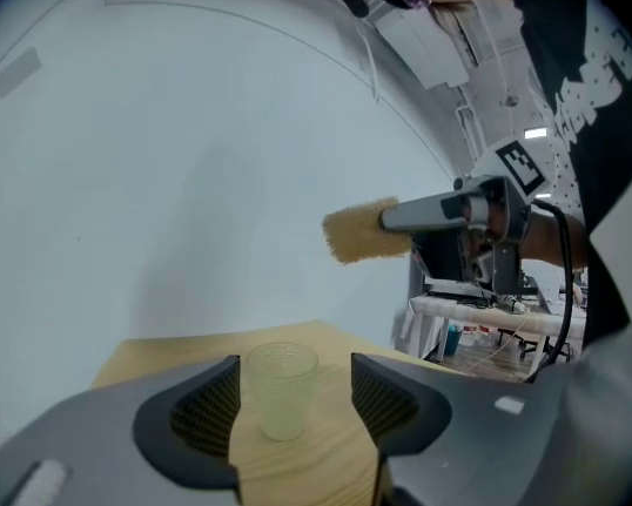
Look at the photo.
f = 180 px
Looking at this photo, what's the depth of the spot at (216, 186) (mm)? Around 409mm
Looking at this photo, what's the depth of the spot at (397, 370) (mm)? Around 63mm
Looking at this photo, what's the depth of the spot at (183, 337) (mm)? Around 333mm
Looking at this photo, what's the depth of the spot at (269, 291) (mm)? Around 500mm
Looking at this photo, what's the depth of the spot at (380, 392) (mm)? Around 63mm
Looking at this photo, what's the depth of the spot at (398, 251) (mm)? Around 176mm
